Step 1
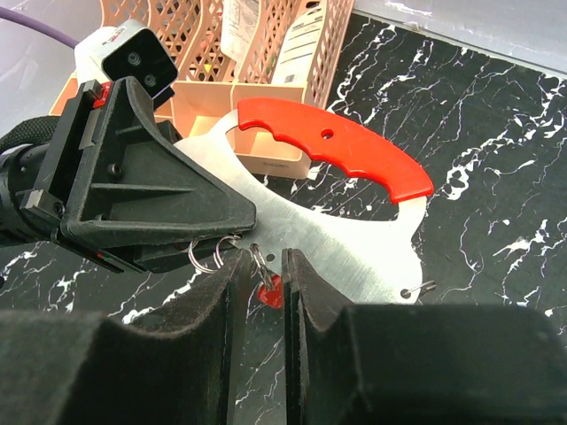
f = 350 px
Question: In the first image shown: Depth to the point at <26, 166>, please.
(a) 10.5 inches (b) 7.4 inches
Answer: (b) 7.4 inches

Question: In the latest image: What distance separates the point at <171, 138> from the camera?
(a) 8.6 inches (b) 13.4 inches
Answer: (a) 8.6 inches

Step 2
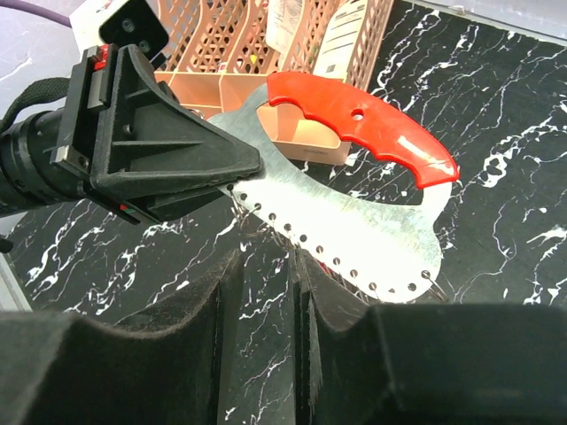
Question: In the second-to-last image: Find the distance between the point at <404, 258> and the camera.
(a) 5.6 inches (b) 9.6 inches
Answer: (a) 5.6 inches

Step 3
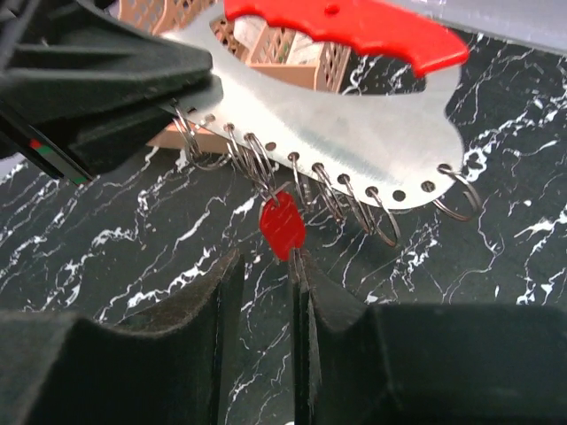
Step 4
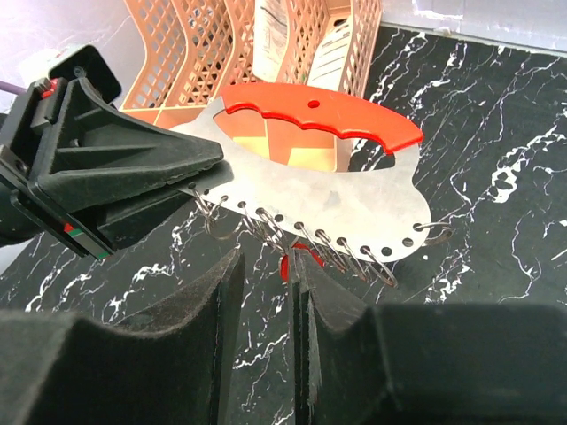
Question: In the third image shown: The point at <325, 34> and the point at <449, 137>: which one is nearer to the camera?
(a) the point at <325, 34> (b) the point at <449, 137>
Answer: (b) the point at <449, 137>

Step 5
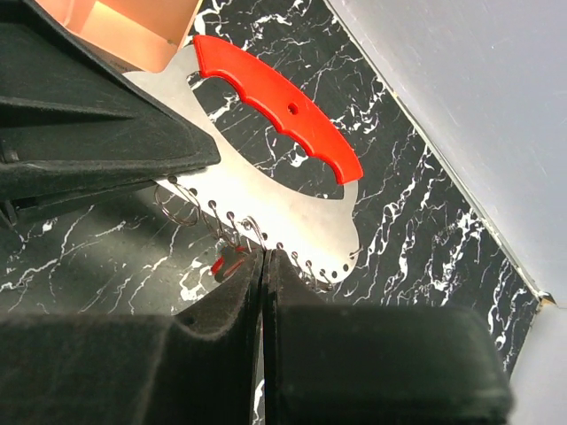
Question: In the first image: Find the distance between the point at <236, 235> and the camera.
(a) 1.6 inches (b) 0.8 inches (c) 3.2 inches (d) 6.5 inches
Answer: (d) 6.5 inches

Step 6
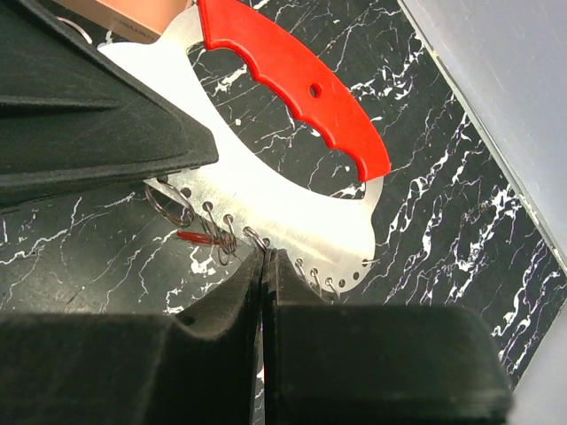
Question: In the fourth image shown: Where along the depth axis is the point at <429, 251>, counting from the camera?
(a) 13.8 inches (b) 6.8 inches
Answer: (a) 13.8 inches

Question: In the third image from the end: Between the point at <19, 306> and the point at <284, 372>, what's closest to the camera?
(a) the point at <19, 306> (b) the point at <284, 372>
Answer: (b) the point at <284, 372>

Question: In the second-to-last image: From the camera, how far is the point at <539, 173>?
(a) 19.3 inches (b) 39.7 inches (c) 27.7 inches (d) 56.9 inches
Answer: (a) 19.3 inches

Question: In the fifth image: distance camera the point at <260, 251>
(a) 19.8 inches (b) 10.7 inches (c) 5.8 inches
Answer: (c) 5.8 inches

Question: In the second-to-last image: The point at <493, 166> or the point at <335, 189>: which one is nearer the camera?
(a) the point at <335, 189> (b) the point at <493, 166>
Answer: (a) the point at <335, 189>

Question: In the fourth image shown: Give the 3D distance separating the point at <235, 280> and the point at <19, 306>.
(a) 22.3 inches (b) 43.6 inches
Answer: (a) 22.3 inches

